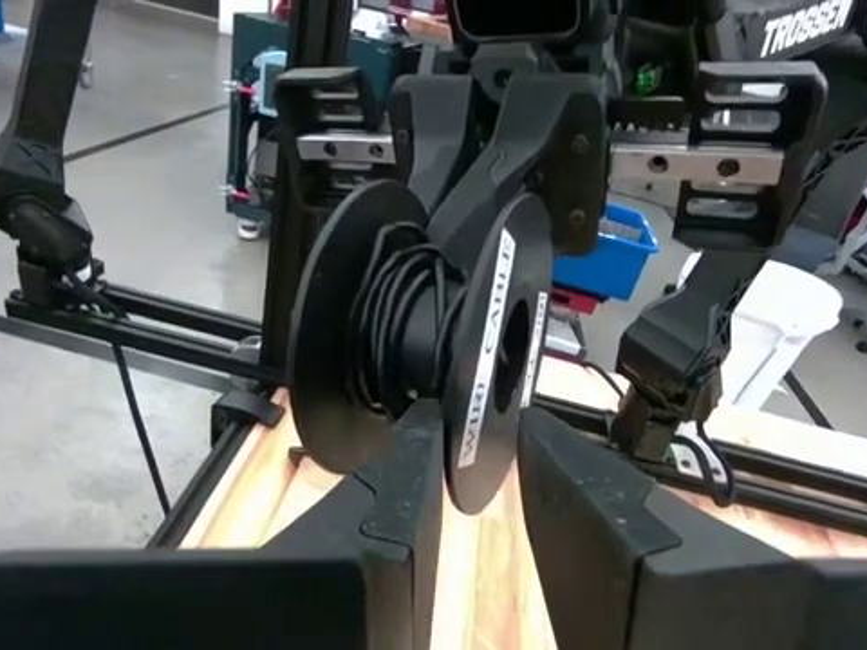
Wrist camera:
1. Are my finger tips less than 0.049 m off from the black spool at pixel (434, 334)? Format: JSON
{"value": true}
